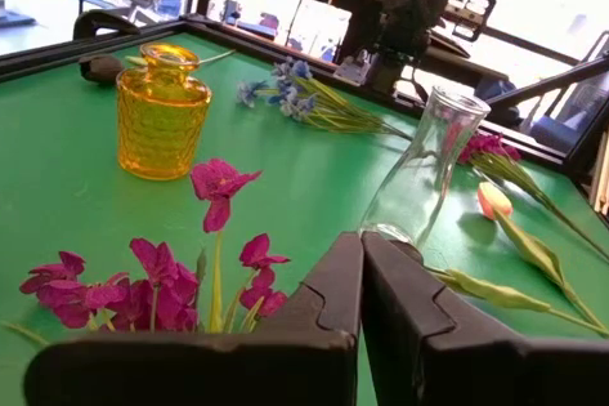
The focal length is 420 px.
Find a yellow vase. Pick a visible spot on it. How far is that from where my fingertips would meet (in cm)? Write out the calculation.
Where the fingertips would meet: pixel (350, 251), depth ≈ 11.0 cm
Yellow vase: pixel (162, 103), depth ≈ 31.6 cm
Forward = object depth − fingertip depth = 31.6 − 11.0 = 20.6 cm
Right of the fingertips ≈ -12.3 cm
Down from the fingertips ≈ -7.6 cm
Straight-line distance = √(forward² + right² + down²) = √(20.6² + (-12.3)² + (-7.6)²) = 25.2 cm
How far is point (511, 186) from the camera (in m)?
0.60
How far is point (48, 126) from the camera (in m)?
0.37
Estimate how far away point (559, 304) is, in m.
0.39
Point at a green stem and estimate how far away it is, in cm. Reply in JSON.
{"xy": [19, 329], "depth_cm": 21.2}
